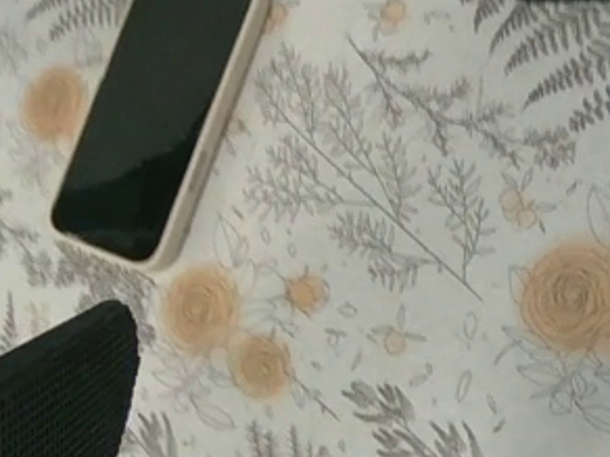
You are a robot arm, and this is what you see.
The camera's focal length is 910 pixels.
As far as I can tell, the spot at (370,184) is 39.9 centimetres from the camera.
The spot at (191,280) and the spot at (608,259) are 19.2 centimetres apart.
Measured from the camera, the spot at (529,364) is 35.4 centimetres away.
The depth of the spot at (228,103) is 43.6 centimetres.
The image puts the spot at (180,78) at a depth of 44.1 centimetres.
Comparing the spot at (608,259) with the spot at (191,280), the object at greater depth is the spot at (191,280).
